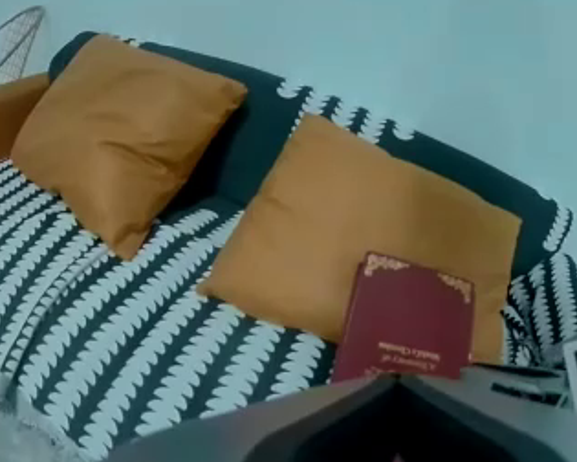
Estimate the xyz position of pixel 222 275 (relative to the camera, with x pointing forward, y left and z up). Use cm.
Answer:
(43.1, 9.9, -6.5)

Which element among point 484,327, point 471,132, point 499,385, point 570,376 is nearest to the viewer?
point 570,376

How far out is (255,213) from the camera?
17.83 inches

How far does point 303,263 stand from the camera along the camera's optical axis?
408 mm

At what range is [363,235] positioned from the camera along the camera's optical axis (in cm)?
40.9

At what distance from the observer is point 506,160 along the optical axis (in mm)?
488

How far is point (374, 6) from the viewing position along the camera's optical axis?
18.15 inches

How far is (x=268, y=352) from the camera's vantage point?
1.258ft

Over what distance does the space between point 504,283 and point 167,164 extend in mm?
649

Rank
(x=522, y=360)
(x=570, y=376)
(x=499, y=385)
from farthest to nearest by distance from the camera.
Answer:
(x=522, y=360), (x=499, y=385), (x=570, y=376)

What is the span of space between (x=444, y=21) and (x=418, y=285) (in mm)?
524

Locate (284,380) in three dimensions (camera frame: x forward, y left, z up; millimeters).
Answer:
(352, 15, -195)

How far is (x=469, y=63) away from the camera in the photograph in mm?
433

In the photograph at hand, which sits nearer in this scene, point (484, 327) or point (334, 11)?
point (484, 327)

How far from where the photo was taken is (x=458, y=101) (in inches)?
18.90

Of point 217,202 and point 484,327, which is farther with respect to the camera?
point 217,202

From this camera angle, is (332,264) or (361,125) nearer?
(332,264)

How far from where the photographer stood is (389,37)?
1.576 ft

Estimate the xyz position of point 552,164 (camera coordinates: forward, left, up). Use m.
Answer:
(0.437, -0.594, 0.172)

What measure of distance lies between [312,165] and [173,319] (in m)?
0.321

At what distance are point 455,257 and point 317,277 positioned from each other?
8.84 inches

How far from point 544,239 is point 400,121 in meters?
0.460

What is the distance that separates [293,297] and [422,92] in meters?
0.486
